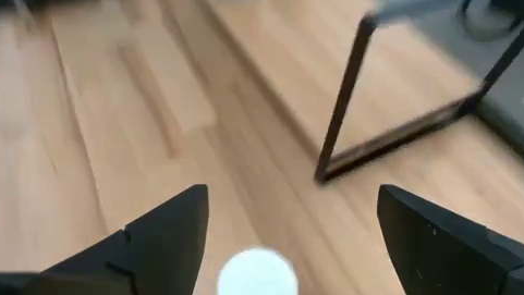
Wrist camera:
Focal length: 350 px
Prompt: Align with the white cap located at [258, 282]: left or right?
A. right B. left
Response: B. left

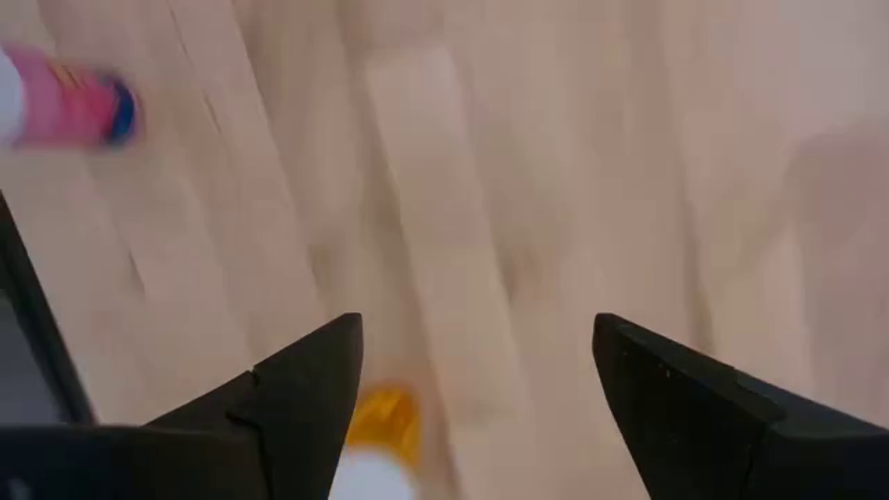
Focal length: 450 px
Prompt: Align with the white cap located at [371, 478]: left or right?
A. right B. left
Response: B. left

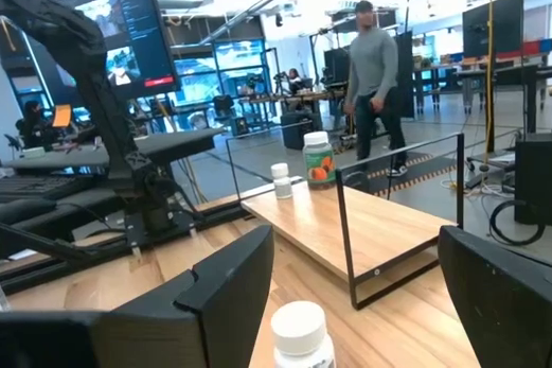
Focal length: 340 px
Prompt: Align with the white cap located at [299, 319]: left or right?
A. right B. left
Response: B. left

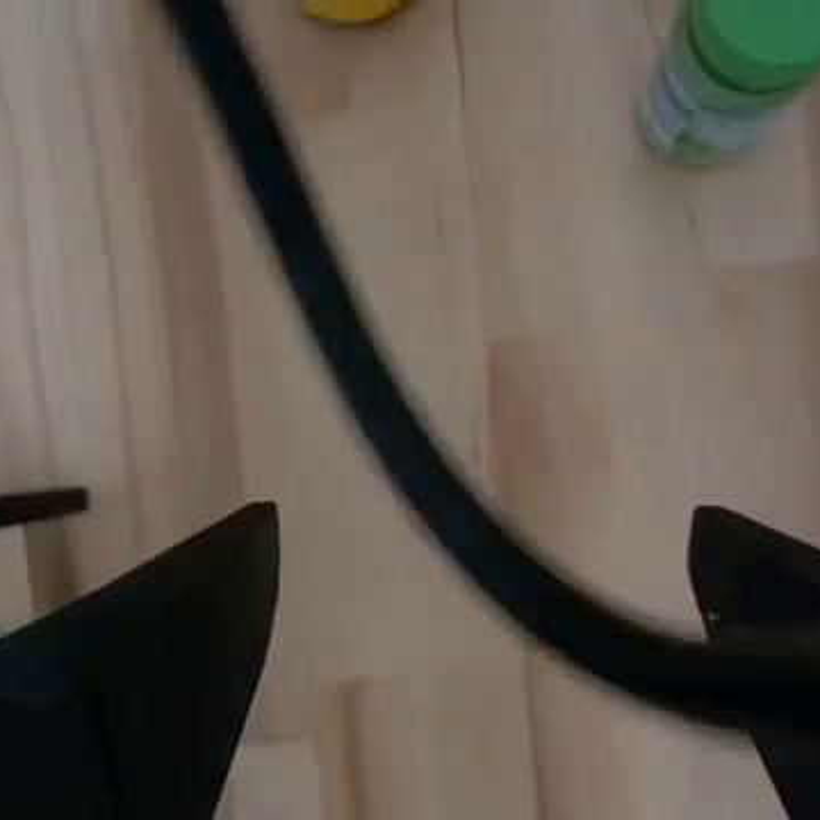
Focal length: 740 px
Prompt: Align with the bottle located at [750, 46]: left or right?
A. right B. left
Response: A. right

